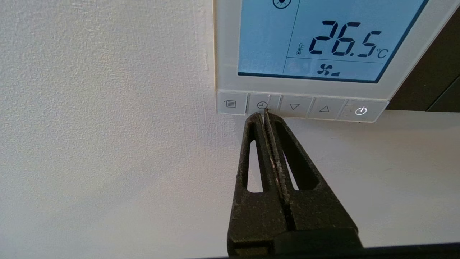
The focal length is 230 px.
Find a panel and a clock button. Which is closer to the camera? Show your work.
Panel: pixel (226, 47), depth ≈ 9.6 cm
Clock button: pixel (262, 104), depth ≈ 11.7 cm
Comparison: 9.6 < 11.7
Answer: panel
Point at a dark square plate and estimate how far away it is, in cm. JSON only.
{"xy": [427, 83], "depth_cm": 11.2}
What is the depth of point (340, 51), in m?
0.097
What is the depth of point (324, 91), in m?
0.111
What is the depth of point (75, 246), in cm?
30.6
